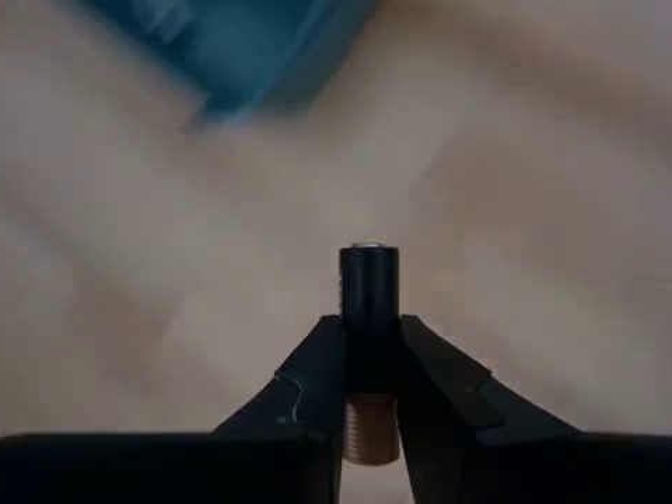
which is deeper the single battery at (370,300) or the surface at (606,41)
The surface at (606,41).
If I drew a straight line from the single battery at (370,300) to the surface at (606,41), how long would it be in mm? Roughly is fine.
Approx. 205 mm.
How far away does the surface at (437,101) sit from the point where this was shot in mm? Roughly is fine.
Approx. 243 mm.
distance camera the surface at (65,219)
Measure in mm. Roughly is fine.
Approx. 324 mm.
